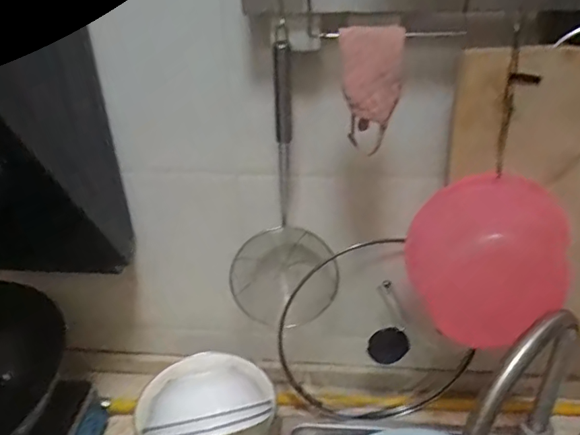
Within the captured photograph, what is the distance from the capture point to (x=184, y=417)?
741 millimetres

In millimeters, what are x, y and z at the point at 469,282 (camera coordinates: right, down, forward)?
(220, 80, 624)

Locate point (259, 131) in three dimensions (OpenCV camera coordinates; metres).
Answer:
(-0.040, -0.110, 0.651)

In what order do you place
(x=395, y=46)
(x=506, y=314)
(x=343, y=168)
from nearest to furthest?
(x=395, y=46), (x=506, y=314), (x=343, y=168)

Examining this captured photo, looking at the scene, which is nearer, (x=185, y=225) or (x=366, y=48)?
(x=366, y=48)

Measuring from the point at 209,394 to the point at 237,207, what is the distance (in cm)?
28.4

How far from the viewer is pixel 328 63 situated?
59.3 centimetres

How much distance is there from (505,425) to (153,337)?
600mm

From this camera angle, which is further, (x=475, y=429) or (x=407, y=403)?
(x=407, y=403)

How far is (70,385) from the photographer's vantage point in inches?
29.00

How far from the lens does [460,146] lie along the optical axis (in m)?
0.629

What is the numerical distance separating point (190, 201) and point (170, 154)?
0.074m

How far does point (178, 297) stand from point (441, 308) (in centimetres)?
41.7

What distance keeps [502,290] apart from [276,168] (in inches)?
12.37

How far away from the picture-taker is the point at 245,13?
0.567 meters

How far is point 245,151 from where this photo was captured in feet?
2.218

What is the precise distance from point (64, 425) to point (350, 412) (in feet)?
1.410

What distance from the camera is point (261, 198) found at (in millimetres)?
703

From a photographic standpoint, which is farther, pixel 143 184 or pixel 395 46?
pixel 143 184

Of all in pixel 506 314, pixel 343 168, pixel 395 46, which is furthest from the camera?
pixel 343 168

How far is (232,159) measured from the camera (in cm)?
69.2

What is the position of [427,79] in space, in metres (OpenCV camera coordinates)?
(0.158, -0.158, 0.584)

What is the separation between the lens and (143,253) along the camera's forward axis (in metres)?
0.799
